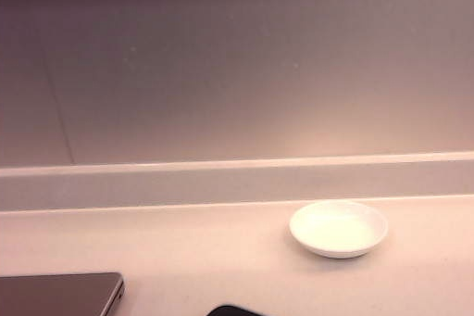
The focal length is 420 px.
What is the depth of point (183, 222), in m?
0.489
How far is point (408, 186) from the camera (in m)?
0.525
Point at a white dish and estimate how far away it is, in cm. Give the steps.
Pixel: (335, 229)
Opposite edges: (290, 229), (387, 229)
Size in the image = 387 - 290 = 97 px
Real size ~ 10.0 cm
Distance from the camera = focal length * real size / size in the image = 420 * 10.0 / 97 = 43.3 cm
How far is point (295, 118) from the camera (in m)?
0.501
